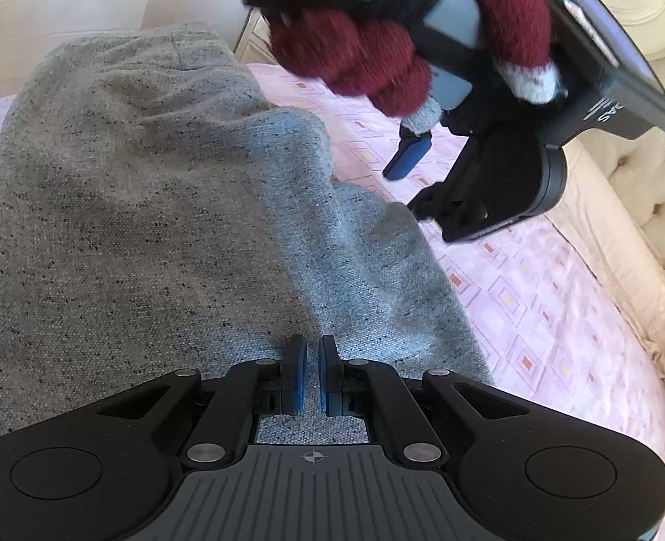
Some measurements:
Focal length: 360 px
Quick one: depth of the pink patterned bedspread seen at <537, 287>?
Approximately 335 millimetres

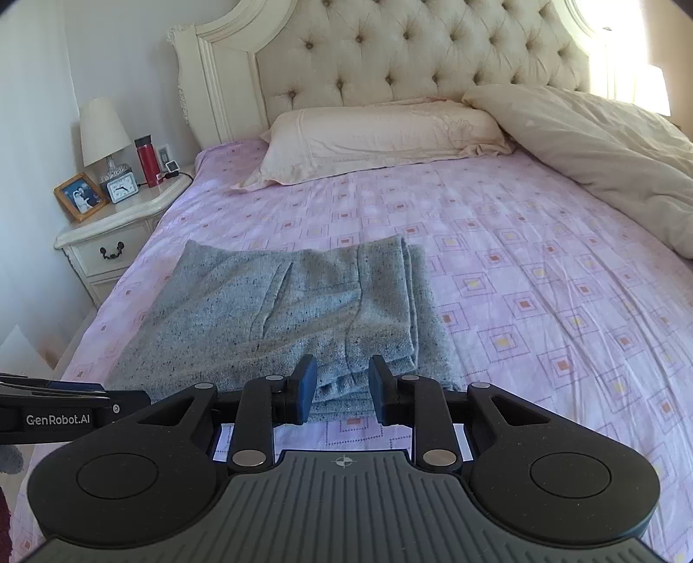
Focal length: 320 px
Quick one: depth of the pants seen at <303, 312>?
Approximately 248 millimetres

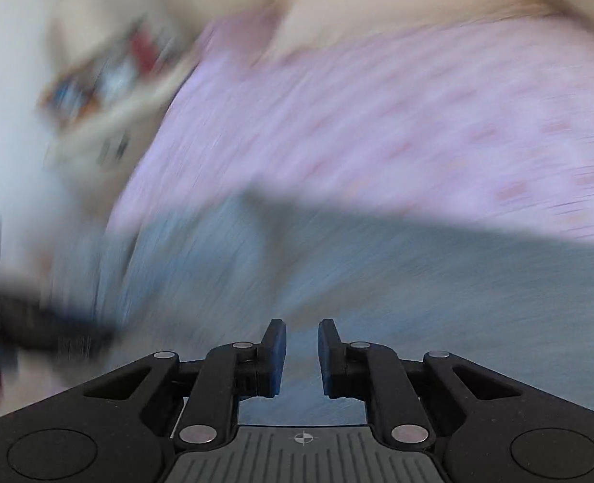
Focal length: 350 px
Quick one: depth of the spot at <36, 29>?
Approximately 867 millimetres

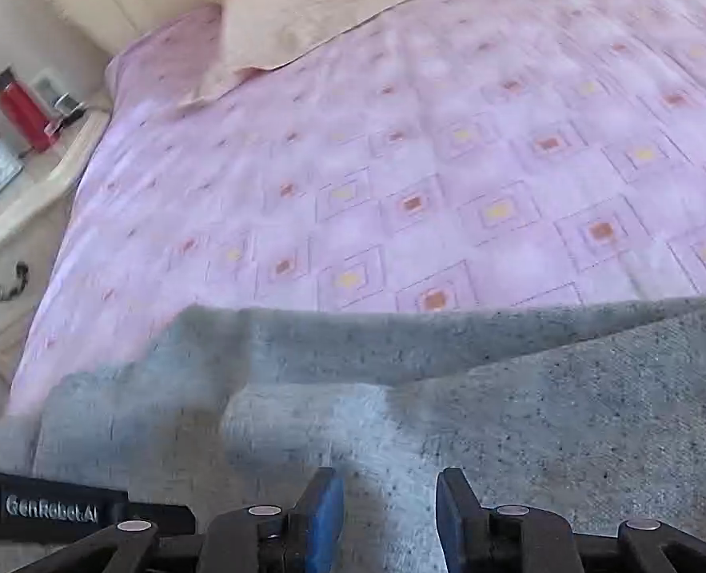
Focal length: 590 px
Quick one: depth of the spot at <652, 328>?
Approximately 203 millimetres

